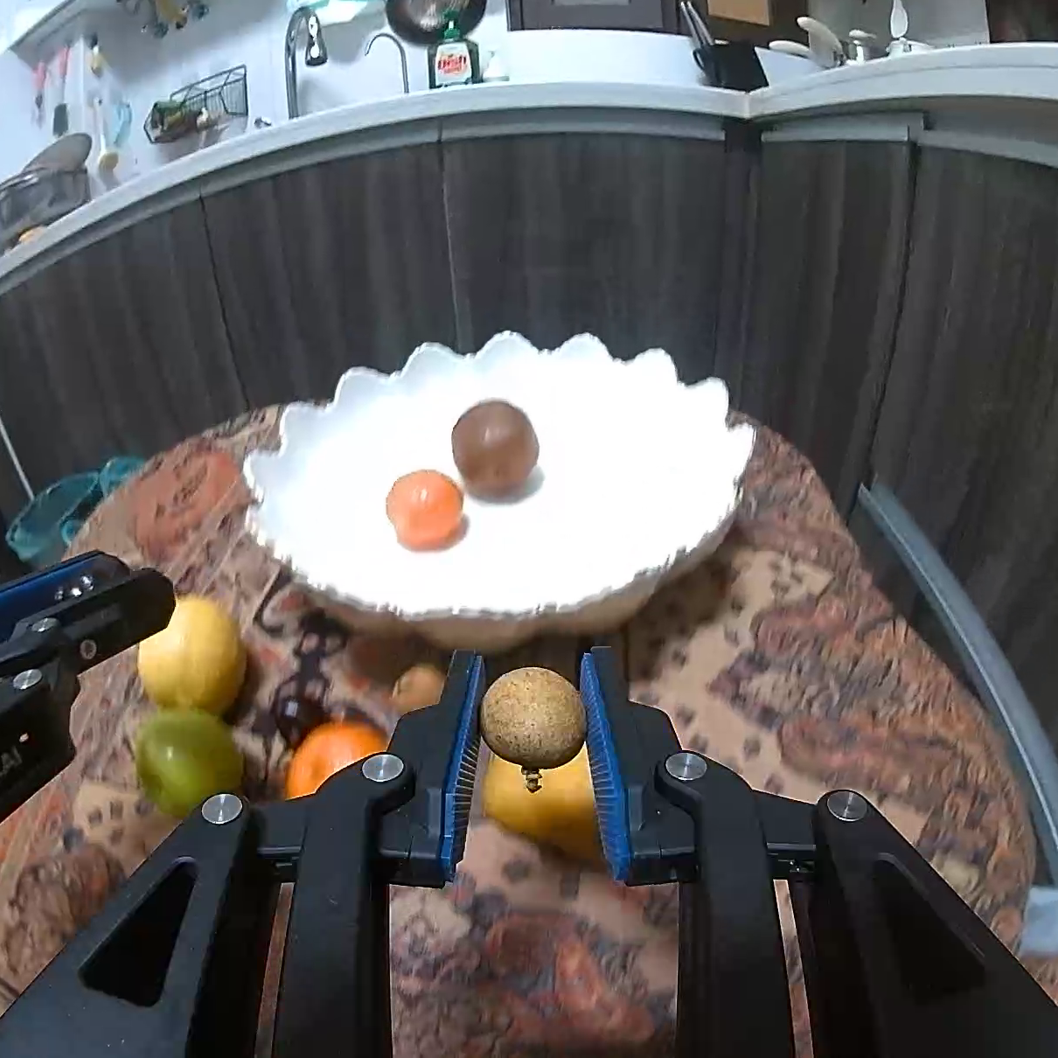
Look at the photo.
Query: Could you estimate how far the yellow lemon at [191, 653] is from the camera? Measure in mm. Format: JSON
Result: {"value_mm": 195}
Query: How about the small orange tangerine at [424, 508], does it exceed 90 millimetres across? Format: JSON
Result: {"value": false}
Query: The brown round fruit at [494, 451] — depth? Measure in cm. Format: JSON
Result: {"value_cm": 31.6}
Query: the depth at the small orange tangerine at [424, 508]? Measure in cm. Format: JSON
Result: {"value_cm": 28.8}
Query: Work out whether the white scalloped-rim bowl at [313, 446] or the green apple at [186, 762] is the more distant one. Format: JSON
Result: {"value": "white scalloped-rim bowl"}
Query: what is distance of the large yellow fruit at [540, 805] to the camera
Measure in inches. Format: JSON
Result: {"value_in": 6.4}
